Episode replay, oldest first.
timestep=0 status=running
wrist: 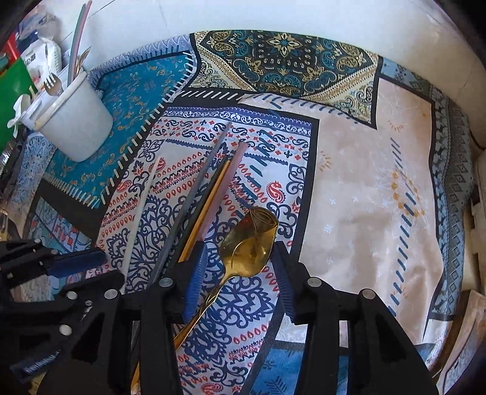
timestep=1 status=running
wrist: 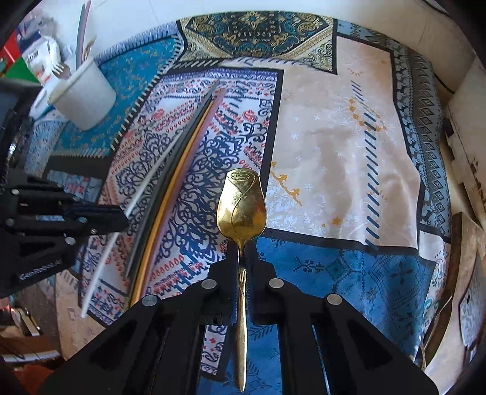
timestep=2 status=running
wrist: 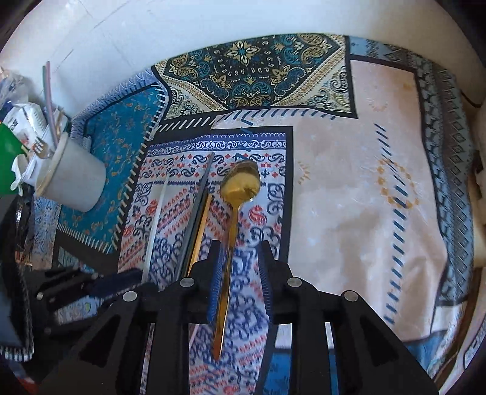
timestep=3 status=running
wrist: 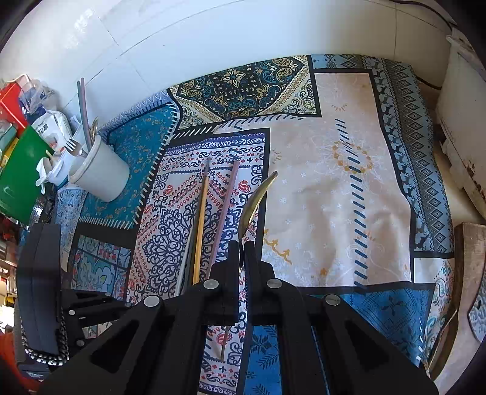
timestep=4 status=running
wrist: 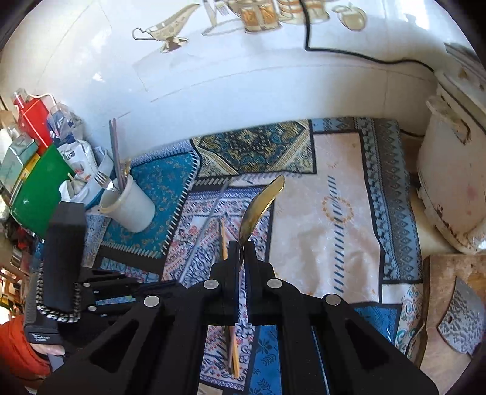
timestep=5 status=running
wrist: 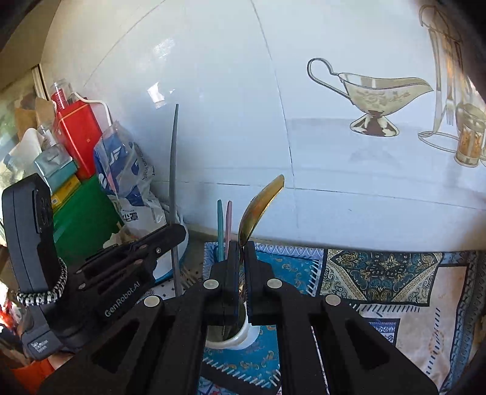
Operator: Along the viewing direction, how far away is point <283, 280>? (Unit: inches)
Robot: 12.5 inches.
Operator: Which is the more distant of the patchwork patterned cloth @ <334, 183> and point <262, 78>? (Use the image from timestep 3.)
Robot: Point <262, 78>.
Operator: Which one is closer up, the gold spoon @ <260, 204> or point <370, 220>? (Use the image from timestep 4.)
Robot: The gold spoon @ <260, 204>.
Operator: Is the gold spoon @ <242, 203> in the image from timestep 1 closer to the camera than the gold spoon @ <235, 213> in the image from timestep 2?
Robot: Yes.
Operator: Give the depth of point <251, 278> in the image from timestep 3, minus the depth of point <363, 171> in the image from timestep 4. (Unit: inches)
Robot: -7.6 inches.
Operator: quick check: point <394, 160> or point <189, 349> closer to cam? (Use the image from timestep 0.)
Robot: Point <189, 349>.
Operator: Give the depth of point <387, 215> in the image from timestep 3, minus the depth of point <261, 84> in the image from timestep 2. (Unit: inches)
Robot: -1.9 inches.
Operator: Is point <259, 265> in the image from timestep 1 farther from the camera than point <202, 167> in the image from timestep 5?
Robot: No.
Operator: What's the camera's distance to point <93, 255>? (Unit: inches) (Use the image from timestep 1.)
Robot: 5.8 inches.
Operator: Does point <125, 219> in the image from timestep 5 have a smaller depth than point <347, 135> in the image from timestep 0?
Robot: No.
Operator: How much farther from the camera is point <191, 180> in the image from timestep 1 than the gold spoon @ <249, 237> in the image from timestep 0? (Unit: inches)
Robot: 1.7 inches.
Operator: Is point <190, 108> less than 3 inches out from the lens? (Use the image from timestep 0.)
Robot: No.
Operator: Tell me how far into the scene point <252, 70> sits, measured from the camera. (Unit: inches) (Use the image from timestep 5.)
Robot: 6.3 inches.
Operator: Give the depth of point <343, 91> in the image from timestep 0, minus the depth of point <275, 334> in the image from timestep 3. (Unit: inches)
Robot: 1.4 inches.
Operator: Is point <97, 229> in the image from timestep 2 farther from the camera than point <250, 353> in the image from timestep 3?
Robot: Yes.
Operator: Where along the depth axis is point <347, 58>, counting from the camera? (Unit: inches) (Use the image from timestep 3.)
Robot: 7.1 inches.
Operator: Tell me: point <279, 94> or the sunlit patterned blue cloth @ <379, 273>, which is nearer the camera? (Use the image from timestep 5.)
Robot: Point <279, 94>.
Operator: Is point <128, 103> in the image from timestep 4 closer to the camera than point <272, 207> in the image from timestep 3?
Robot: No.
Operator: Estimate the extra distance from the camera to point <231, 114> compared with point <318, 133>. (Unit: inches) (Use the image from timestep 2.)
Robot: 1.2 inches.
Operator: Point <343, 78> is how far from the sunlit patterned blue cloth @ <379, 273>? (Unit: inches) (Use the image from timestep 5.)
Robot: 12.0 inches.
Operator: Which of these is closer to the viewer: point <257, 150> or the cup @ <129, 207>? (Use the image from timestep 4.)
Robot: The cup @ <129, 207>.
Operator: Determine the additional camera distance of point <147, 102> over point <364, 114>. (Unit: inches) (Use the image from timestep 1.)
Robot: 2.0 inches.
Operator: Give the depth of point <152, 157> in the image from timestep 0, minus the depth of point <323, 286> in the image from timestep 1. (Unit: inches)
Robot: 1.8 inches.
